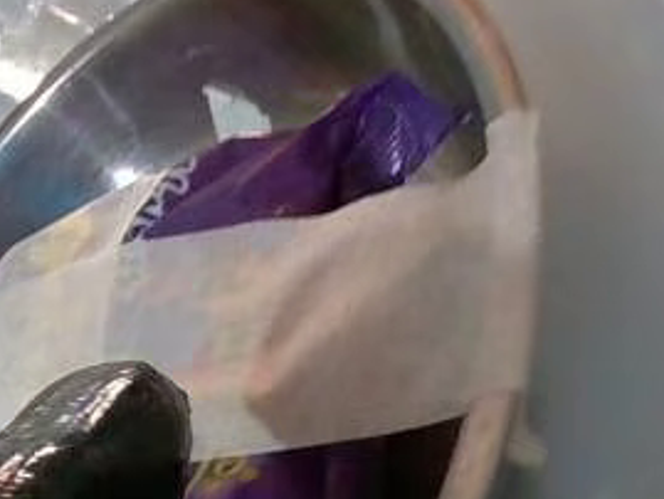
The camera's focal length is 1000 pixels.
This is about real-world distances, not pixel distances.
Euclidean pixel (40,206)–pixel (470,211): 5.4 inches
depth of pixel (40,206): 9.2 inches
Euclidean pixel (655,426)–pixel (339,376): 1.6 inches
pixel (262,127) distance from viewpoint: 8.1 inches
measured distance pixel (67,112) to pixel (114,58): 0.7 inches
pixel (67,112) distance from viewpoint: 9.1 inches
depth reading for pixel (114,58): 8.7 inches
